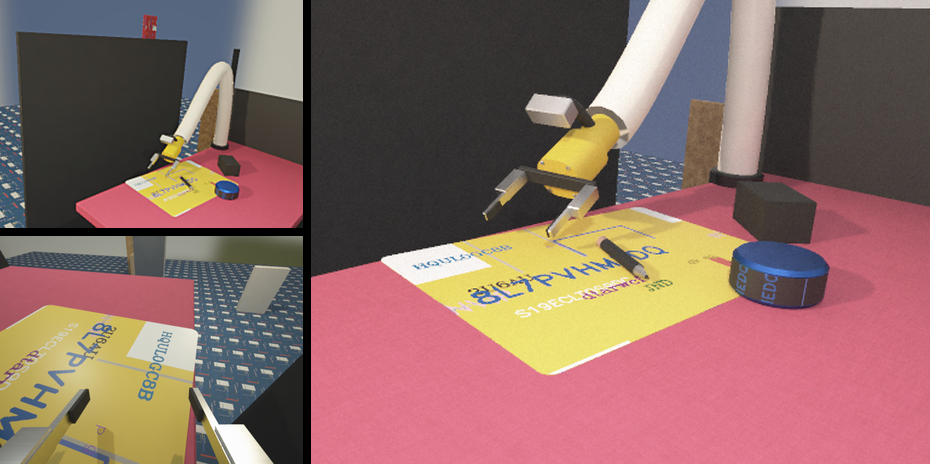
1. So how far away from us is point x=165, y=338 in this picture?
19.2 centimetres
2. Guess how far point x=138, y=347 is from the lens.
17.9 centimetres
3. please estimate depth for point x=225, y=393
109.5 centimetres
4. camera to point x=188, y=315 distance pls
23.5 centimetres
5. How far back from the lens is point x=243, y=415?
71.8 centimetres
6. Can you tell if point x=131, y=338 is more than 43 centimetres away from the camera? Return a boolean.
False
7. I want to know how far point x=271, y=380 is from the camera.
118.6 centimetres
